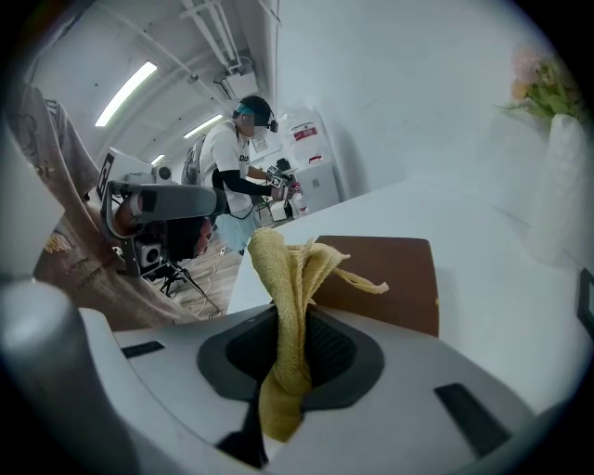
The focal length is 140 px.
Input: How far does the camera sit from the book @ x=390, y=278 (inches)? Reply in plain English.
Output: Seen from the camera, the book @ x=390, y=278 lies at a depth of 4.9 inches.
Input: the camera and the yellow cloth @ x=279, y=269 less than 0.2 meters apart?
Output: Yes
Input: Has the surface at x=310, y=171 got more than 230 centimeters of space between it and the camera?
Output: No
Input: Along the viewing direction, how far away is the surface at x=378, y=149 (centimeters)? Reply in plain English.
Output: The surface at x=378, y=149 lies at roughly 51.0 centimeters from the camera.
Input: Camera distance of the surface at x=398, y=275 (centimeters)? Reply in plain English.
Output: Along the camera's viewing axis, the surface at x=398, y=275 is 12.4 centimeters out.
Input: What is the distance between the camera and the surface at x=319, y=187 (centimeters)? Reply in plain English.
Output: In this image, the depth of the surface at x=319, y=187 is roughly 111.1 centimeters.
